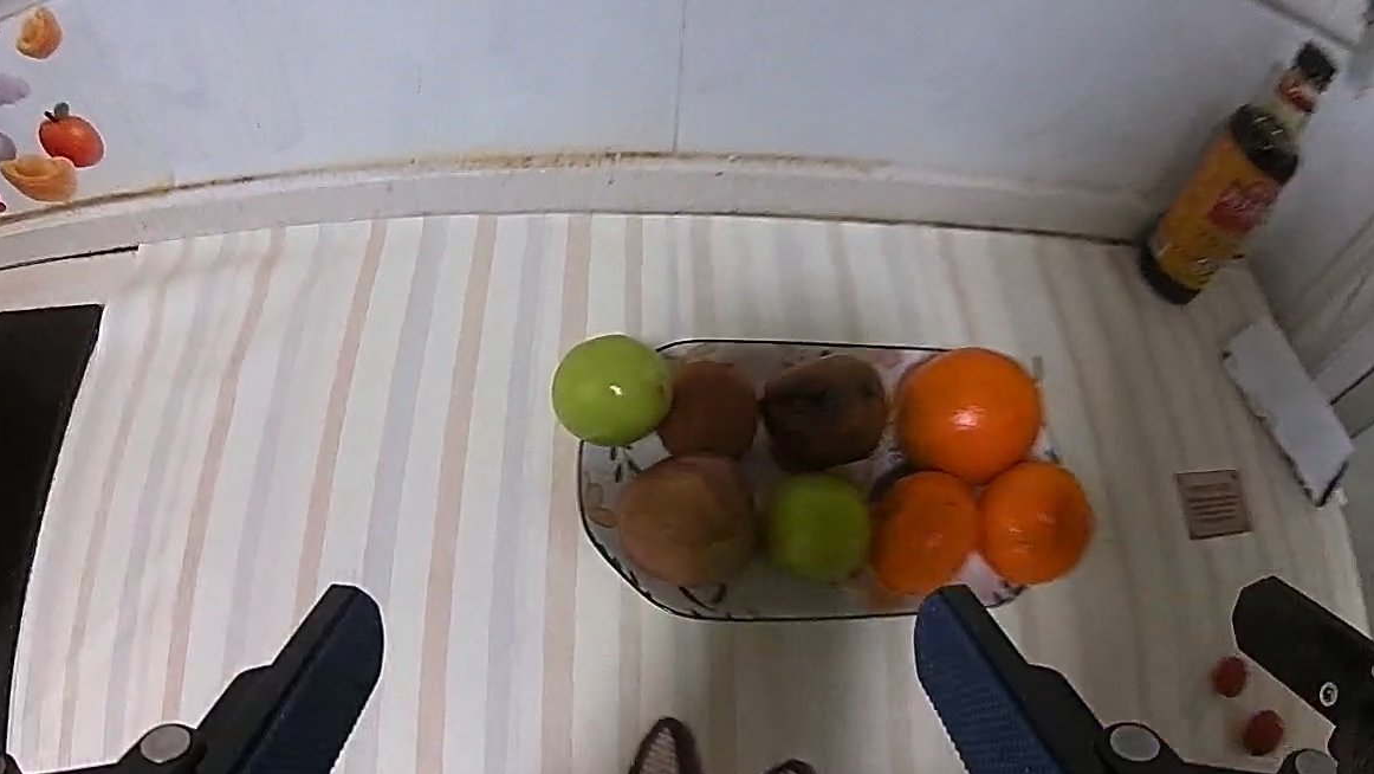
Query: On screen, must the green apple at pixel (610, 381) move down or up to reach the small red tomato at pixel (64, 136)? Format: JSON
Result: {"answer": "up"}
Query: Does the green apple span less than 10 centimetres in width? Format: JSON
Result: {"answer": true}
Query: Toward which side of the frame must the green apple be moved to get to the small red tomato at pixel (64, 136)? Say left or right. Format: JSON
Result: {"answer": "left"}
